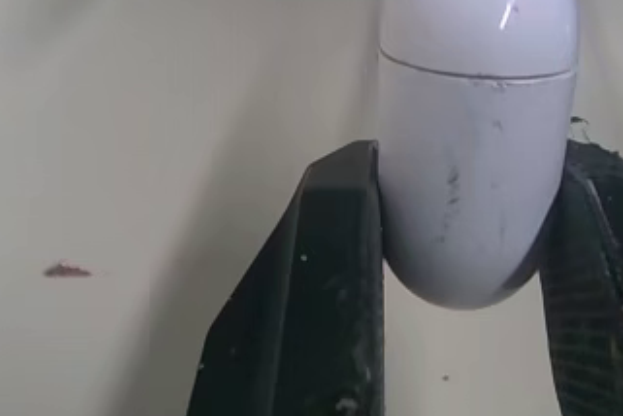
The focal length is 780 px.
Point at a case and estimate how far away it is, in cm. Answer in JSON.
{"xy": [476, 104], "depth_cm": 7.3}
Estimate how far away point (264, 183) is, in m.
0.165
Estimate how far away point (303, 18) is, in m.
0.219
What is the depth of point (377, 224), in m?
0.075
